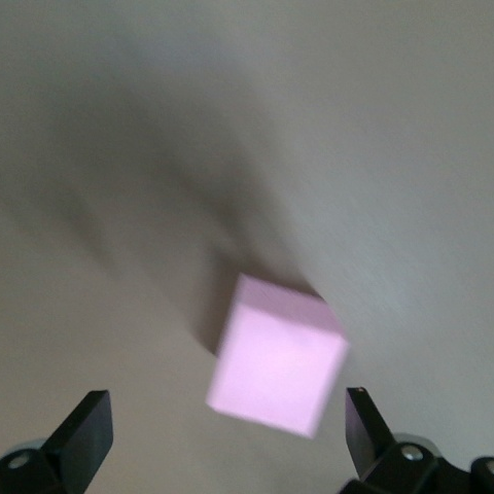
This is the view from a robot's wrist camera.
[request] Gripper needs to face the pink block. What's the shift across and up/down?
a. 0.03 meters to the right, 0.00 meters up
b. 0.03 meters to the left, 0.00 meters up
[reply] a
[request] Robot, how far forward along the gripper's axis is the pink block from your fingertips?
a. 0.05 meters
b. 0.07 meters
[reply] a
